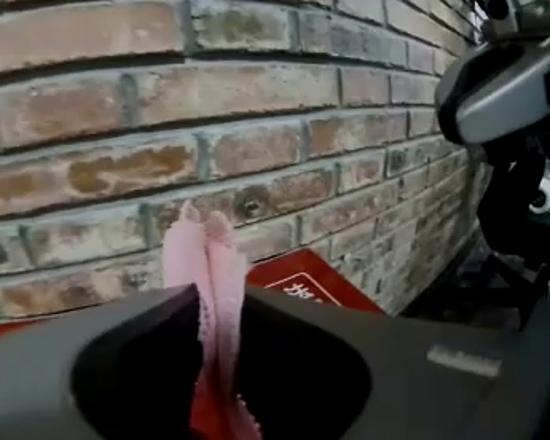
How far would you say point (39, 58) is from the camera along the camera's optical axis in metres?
0.097

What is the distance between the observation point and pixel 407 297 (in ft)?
2.538

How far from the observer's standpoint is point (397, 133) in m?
0.391

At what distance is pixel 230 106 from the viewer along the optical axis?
209 mm

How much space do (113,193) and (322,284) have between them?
227 millimetres

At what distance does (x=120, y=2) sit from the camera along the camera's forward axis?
11.4 cm

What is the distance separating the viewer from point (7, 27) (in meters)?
0.069

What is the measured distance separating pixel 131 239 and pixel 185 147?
10.6 cm

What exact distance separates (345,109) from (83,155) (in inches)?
12.03

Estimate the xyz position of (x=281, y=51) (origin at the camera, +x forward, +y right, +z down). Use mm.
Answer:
(216, 16, -171)

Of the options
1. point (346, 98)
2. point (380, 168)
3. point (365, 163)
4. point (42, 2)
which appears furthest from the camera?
point (380, 168)

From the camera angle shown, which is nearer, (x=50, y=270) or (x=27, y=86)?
(x=27, y=86)

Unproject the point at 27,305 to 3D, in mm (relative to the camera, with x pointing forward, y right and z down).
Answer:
(168, -244, 107)

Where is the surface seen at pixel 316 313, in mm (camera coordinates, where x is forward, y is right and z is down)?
(87, 15, 32)

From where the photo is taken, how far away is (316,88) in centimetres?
26.0

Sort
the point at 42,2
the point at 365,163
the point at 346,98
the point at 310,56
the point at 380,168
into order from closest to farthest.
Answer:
the point at 42,2 < the point at 310,56 < the point at 346,98 < the point at 365,163 < the point at 380,168

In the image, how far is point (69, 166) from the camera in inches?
5.78

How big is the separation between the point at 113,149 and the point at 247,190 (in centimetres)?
14.3

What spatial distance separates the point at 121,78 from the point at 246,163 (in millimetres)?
146

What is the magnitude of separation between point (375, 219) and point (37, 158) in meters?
0.484

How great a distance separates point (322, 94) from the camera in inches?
10.58

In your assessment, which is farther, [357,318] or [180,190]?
[180,190]

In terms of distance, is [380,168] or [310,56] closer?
[310,56]
